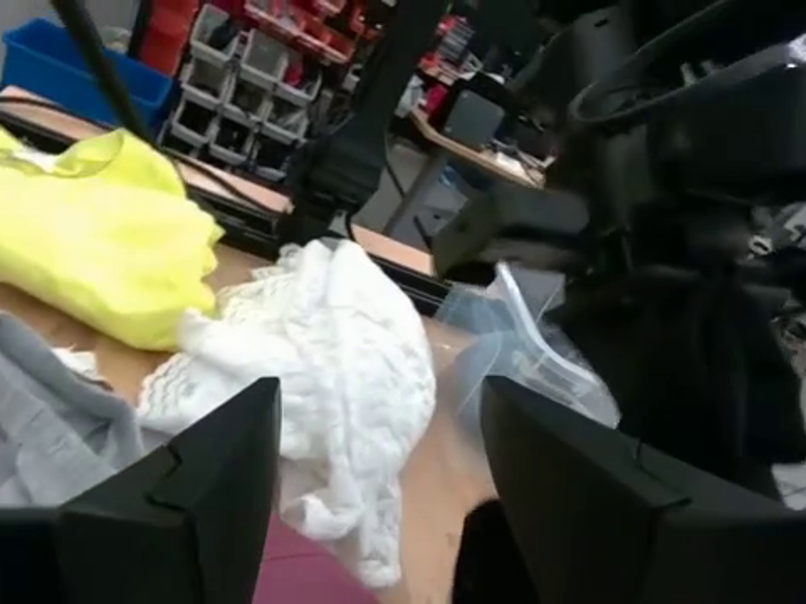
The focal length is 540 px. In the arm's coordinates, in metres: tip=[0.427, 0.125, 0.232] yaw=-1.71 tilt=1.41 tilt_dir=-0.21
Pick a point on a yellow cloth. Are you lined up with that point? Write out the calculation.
Yellow cloth: pixel (24, 208)
Spot straight below the gripper: below the picture
Error right in the picture ≈ -0.186 m
Error up in the picture ≈ 0.293 m
Picture right, in the arm's axes = (cos(yaw), sin(yaw)) = (cos(-1.71), sin(-1.71)) = (-0.139, -0.990)
Picture up, in the arm's axes = (-sin(yaw), cos(yaw)) = (0.990, -0.139)
Move = error right × picture right + error up × picture up = -0.186 × (-0.139, -0.990) + 0.293 × (0.990, -0.139) = (0.316, 0.143) m
Goal = tip + move = (0.427, 0.125) + (0.316, 0.143) = (0.743, 0.268) m
Distance to move = √(0.316² + 0.143²) = 0.347 m
Lined up (within 0.02 m)? 0.347 ≥ 0.02, so no
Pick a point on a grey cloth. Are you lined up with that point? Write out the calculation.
Grey cloth: pixel (31, 421)
Spot straight below the gripper: below the picture
Error right in the picture ≈ -0.103 m
Error up in the picture ≈ 0.132 m
Picture right, in the arm's axes = (cos(yaw), sin(yaw)) = (cos(-1.71), sin(-1.71)) = (-0.139, -0.990)
Picture up, in the arm's axes = (-sin(yaw), cos(yaw)) = (0.990, -0.139)
Move = error right × picture right + error up × picture up = -0.103 × (-0.139, -0.990) + 0.132 × (0.990, -0.139) = (0.145, 0.084) m
Goal = tip + move = (0.427, 0.125) + (0.145, 0.084) = (0.572, 0.209) m
Distance to move = √(0.145² + 0.084²) = 0.168 m
Lined up (within 0.02 m)? 0.168 ≥ 0.02, so no
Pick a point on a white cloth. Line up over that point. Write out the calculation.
White cloth: pixel (333, 378)
Spot straight below the gripper: below the picture
Error right in the picture ≈ 0.059 m
Error up in the picture ≈ 0.205 m
Picture right, in the arm's axes = (cos(yaw), sin(yaw)) = (cos(-1.71), sin(-1.71)) = (-0.139, -0.990)
Picture up, in the arm's axes = (-sin(yaw), cos(yaw)) = (0.990, -0.139)
Move = error right × picture right + error up × picture up = 0.059 × (-0.139, -0.990) + 0.205 × (0.990, -0.139) = (0.195, -0.087) m
Goal = tip + move = (0.427, 0.125) + (0.195, -0.087) = (0.622, 0.038) m
Distance to move = √(0.195² + (-0.087)²) = 0.214 m
Lined up before the move (within 0.02 m)? 0.214 ≥ 0.02, so no
